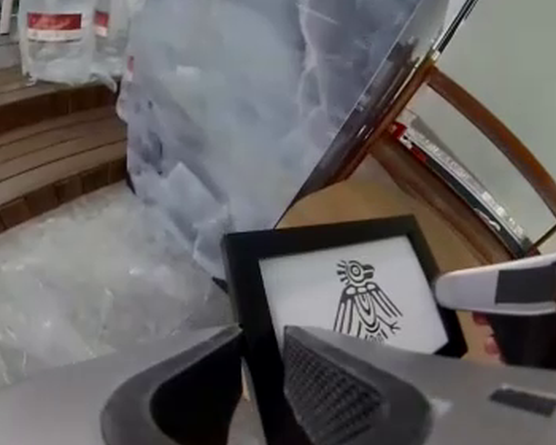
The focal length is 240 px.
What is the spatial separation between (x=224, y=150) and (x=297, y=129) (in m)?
0.158

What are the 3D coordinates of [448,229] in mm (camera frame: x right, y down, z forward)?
(357, 18, 449)

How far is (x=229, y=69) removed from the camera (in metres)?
0.343

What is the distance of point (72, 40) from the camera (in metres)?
0.536

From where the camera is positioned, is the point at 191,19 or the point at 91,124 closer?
the point at 191,19

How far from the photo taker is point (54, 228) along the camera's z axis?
0.532m

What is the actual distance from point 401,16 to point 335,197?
24.0cm

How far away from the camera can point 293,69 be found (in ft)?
0.967

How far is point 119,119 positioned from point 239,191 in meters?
0.709

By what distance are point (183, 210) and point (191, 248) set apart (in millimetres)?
124

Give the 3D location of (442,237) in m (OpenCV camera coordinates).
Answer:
(0.313, 0.032, 0.413)

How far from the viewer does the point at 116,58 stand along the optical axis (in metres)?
0.718

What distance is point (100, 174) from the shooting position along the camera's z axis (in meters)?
0.642

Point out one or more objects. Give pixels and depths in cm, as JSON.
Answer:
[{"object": "large plastic-wrapped box", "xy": [278, 72], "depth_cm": 30.7}]

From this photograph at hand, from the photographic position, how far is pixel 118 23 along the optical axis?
2.046ft

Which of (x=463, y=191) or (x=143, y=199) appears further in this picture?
(x=463, y=191)

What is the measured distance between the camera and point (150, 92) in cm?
47.1

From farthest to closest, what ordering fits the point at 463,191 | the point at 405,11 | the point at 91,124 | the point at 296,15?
1. the point at 463,191
2. the point at 91,124
3. the point at 296,15
4. the point at 405,11
